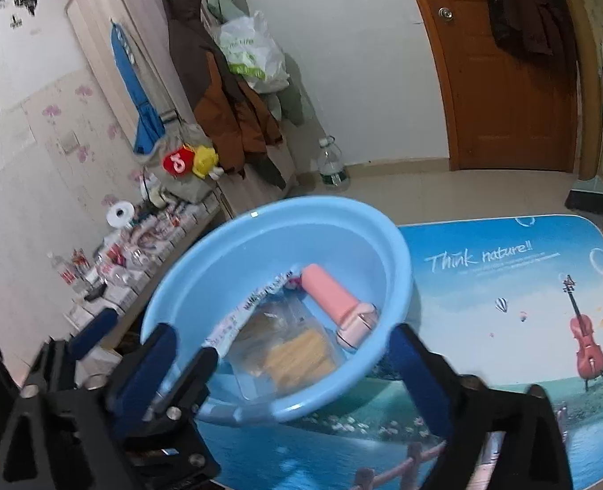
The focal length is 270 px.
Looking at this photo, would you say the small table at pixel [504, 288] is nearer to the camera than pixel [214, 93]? yes
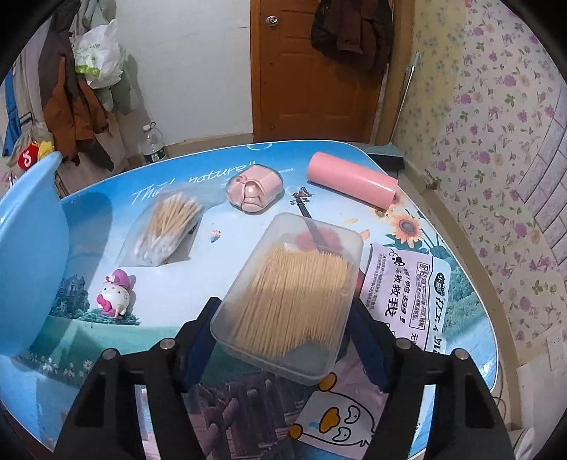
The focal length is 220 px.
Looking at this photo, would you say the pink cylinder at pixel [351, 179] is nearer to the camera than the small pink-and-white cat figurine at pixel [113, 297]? no
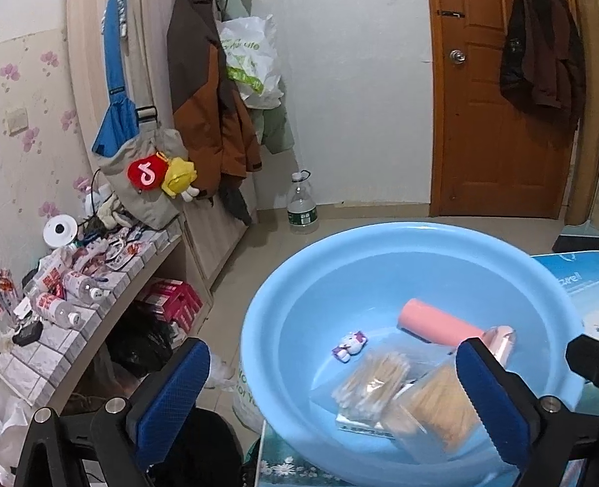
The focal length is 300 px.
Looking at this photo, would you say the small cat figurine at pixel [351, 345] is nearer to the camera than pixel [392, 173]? yes
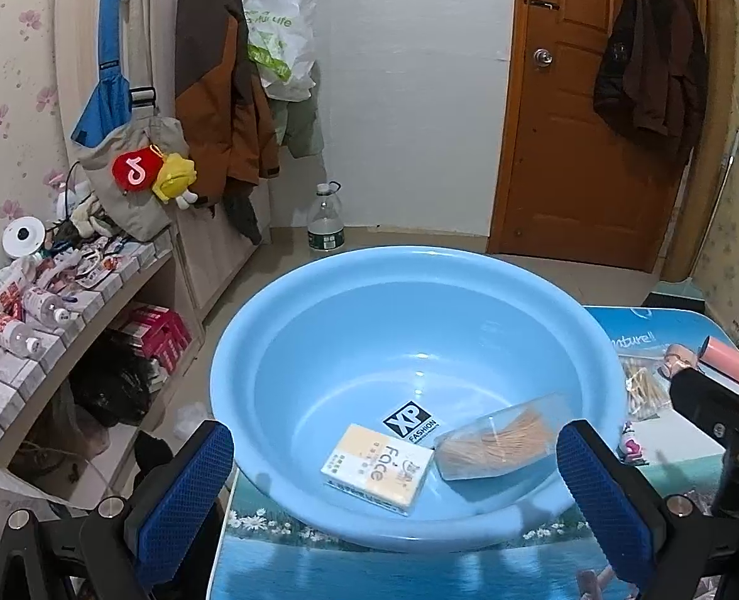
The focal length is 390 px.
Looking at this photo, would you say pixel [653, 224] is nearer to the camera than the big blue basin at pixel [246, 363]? no
